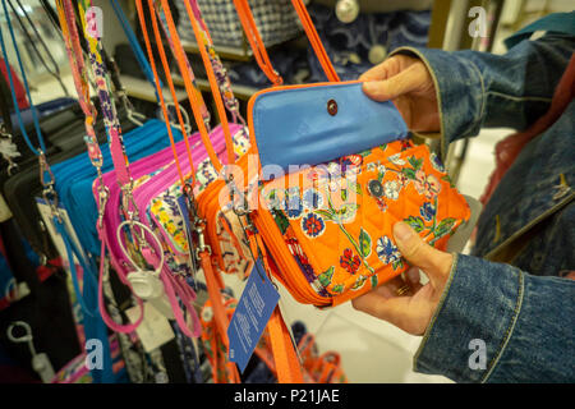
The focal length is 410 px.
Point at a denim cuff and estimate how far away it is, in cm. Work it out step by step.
Location: (472, 321)
Edge pixels: (444, 375), (500, 265)
Span in the image = sqrt((500 - 444)^2 + (375 - 265)^2) = 123 px
Real span ≈ 11.2 cm
Depth = focal length * real span / span in the image = 410 * 11.2 / 123 = 37.3 cm
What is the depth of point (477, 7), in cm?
59.6
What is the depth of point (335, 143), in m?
0.421
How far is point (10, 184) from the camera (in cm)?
50.0
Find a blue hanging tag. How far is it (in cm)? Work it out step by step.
Location: (251, 316)
Edge pixels: (239, 368), (261, 260)
Span in the image = sqrt((261 - 239)^2 + (368 - 260)^2) = 110 px
Real span ≈ 10.7 cm
Depth = focal length * real span / span in the image = 410 * 10.7 / 110 = 39.9 cm
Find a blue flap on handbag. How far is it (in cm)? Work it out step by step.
Location: (320, 125)
Edge pixels: (254, 133), (400, 115)
Span in the image = sqrt((400 - 254)^2 + (133 - 115)^2) = 147 px
Real span ≈ 14.8 cm
Depth = focal length * real span / span in the image = 410 * 14.8 / 147 = 41.3 cm
